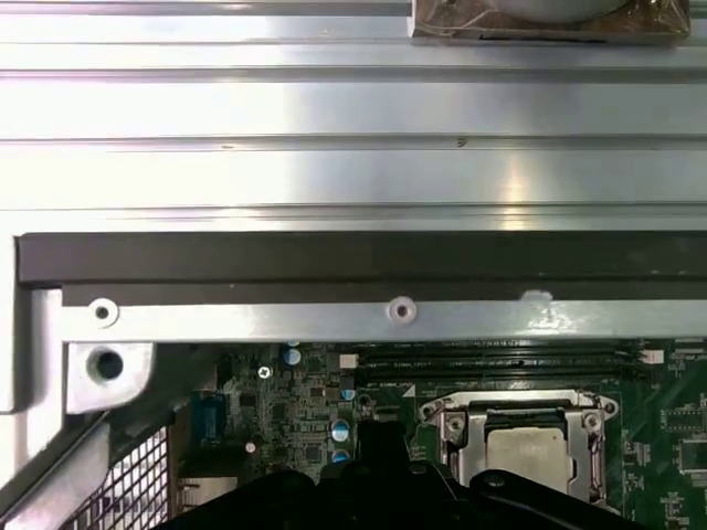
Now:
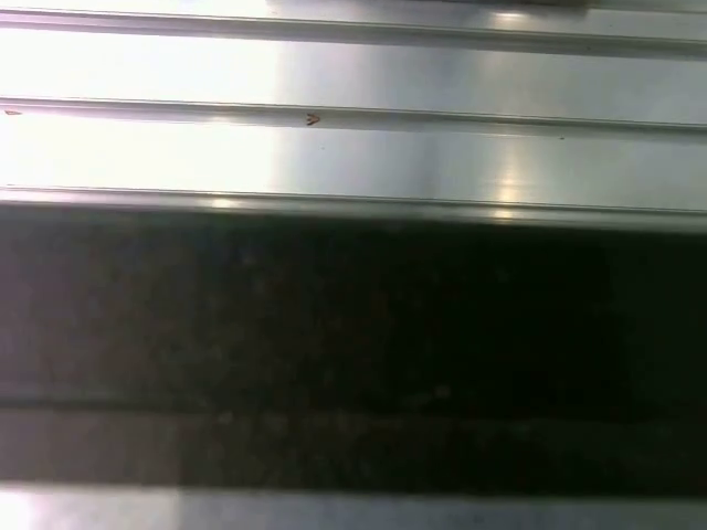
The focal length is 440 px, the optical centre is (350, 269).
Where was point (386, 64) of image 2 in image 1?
[517, 98]
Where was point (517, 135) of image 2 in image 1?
[619, 148]
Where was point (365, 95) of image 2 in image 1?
[502, 123]
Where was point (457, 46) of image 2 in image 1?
[572, 81]
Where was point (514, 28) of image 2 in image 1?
[615, 65]
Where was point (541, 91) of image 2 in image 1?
[638, 113]
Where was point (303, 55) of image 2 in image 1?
[453, 93]
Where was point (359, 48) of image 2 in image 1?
[496, 86]
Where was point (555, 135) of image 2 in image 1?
[648, 147]
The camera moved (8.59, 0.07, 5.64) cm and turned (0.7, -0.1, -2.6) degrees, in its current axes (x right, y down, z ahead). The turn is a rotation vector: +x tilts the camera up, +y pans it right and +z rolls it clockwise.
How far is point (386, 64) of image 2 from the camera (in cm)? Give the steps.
Match in image 1: (517, 98)
Lens distortion: small
Corrected for the turn = (517, 98) rotated by (-0.7, 0.1, 2.6) degrees = (525, 112)
Disparity in x = 525 - 386 = 139 px
Pixels from centre = 525 - 350 = 175 px
Depth = (focal length * move right - pixels from centre * move ahead) / disparity = (440 * 8.59 - 175 * 5.64) / 139 = (3779.6 - 987) / 139 = 2792.6 / 139 = 20.1 cm
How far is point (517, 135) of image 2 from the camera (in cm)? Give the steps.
Match in image 1: (619, 148)
Lens distortion: small
Corrected for the turn = (619, 148) rotated by (-0.7, 0.1, 2.6) degrees = (624, 166)
Disparity in x = 624 - 517 = 107 px
Pixels from centre = 624 - 350 = 274 px
Depth = (focal length * move right - pixels from centre * move ahead) / disparity = (440 * 8.59 - 274 * 5.64) / 107 = (3779.6 - 1545.36) / 107 = 2234.24 / 107 = 20.9 cm
